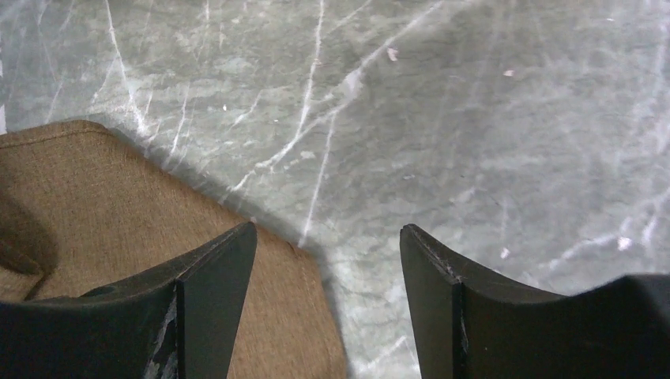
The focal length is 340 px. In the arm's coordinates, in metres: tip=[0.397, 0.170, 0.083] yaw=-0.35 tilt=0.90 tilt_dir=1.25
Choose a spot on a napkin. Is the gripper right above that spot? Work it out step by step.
Napkin: at (95, 197)
Spot straight below the gripper: (337, 220)
Error right in the picture ~ -0.158 m
Error up in the picture ~ 0.016 m
Picture right, in the arm's axes = (cos(yaw), sin(yaw)) = (cos(-0.35), sin(-0.35)) = (0.939, -0.343)
Picture up, in the arm's axes = (-sin(yaw), cos(yaw)) = (0.343, 0.939)
Move = error right * picture right + error up * picture up = -0.158 * (0.939, -0.343) + 0.016 * (0.343, 0.939) = (-0.143, 0.069) m
New position = tip + move = (0.397, 0.170) + (-0.143, 0.069) = (0.254, 0.239) m
Distance to move = sqrt((-0.143)**2 + 0.069**2) = 0.159 m
Lined up (within 0.02 m)? 0.159 >= 0.02, so no
